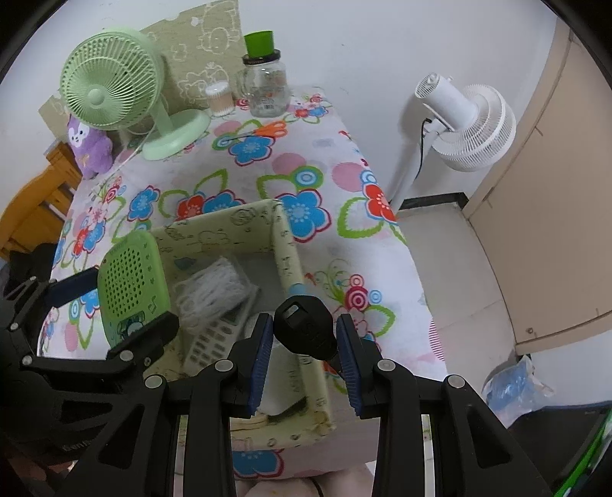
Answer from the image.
1. Which one is closer up, point (260, 90) or point (344, 272)?
Point (344, 272).
2. What distance is point (249, 213) from the camera at, in mm?
203 mm.
3. Am I right that point (393, 249) is closer to the camera than point (466, 155), or not?
Yes.
4. Work out whether point (417, 159) or point (314, 77) is the more distant one.
Point (417, 159).
5. If I drew a straight line from point (417, 159) to point (260, 90), how long would it be, in mm?
484 mm.
6. what is distance between point (249, 213) and point (466, 155)
Report lengths in mm.
544 mm.
